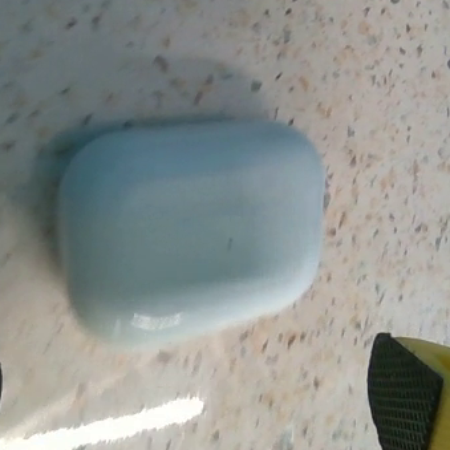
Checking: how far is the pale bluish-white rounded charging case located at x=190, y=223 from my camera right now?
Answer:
9.9 cm
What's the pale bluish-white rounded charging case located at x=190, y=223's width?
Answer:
5.7 cm
